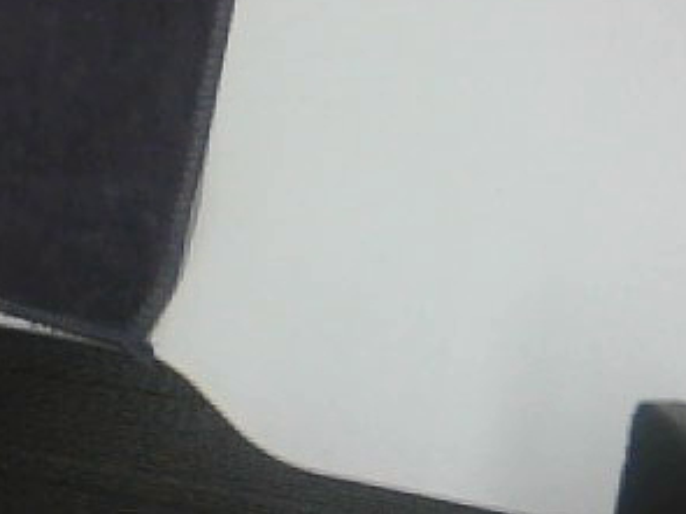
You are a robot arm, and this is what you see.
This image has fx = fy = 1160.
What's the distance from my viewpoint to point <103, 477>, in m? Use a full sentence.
The camera depth at point <103, 477> is 1.050 m.

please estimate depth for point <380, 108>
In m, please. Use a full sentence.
The camera is separated from point <380, 108> by 0.357 m.

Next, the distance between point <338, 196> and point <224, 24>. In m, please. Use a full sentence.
The segment joining point <338, 196> and point <224, 24> has a length of 0.068 m.

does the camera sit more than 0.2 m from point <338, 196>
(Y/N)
Y

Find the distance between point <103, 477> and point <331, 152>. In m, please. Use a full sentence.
Point <331, 152> lies at a distance from point <103, 477> of about 0.762 m.

